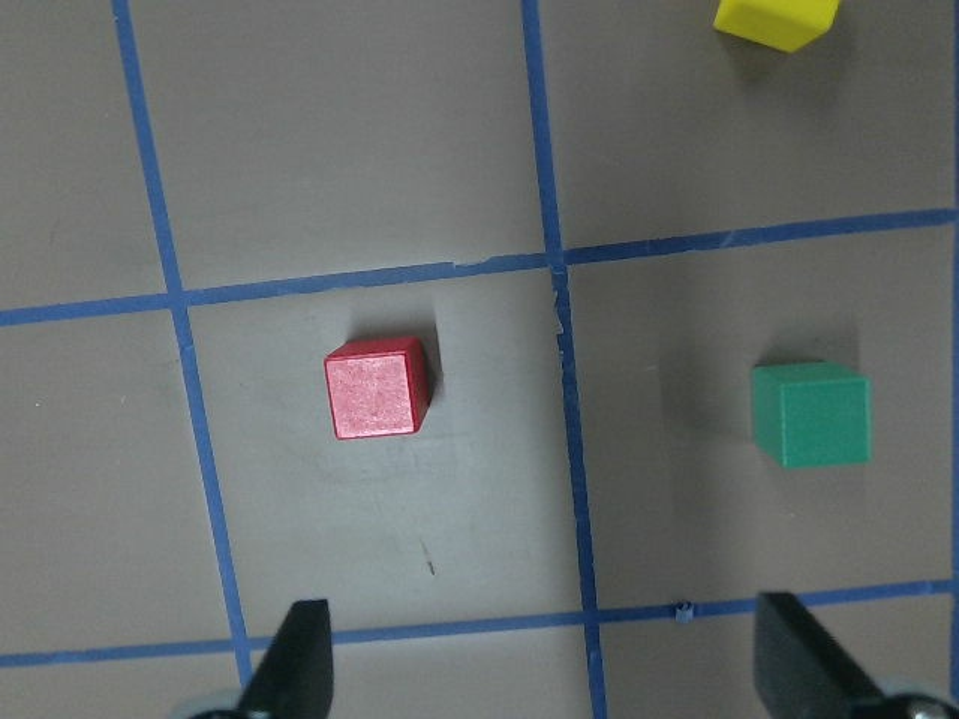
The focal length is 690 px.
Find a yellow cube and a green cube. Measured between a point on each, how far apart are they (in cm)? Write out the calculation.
Yellow cube: at (784, 26), depth: about 35.9 cm
Green cube: at (811, 405), depth: about 38.7 cm
Offset in the image plane: about 20.0 cm
Depth offset = 38.7 - 35.9 = 2.8 cm
Distance = sqrt(offset in the image plane^2 + depth offset^2) = sqrt(20.0^2 + 2.8^2) = 20.2 cm
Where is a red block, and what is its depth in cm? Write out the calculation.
Position in the image: (378, 385)
Edges: (328, 393), (428, 383)
Size in pixels = sqrt((428 - 328)^2 + (393 - 383)^2) = 100 px
Actual size: about 6.2 cm
Distance from the camera = focal length * actual size / size in pixels = 690 * 6.2 / 100 = 42.8 cm
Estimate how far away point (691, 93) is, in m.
0.403
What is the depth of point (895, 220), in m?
0.412
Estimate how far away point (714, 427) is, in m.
0.440
